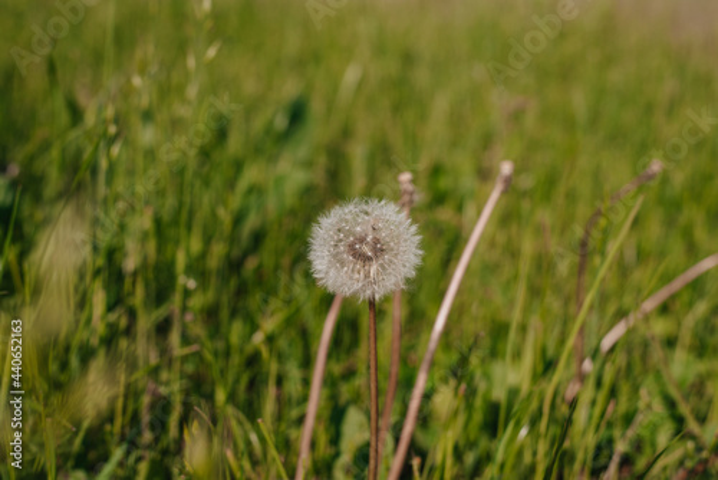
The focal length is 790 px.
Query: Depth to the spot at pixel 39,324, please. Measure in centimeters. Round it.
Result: About 41 cm.
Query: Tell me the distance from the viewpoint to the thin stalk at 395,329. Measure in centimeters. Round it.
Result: About 34 cm.
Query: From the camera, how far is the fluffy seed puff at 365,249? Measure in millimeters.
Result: About 310 mm.
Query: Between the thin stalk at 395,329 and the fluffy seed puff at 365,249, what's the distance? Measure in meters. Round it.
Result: About 0.05 m.
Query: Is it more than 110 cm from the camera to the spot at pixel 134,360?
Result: No.
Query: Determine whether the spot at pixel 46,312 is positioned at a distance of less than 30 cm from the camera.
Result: No.
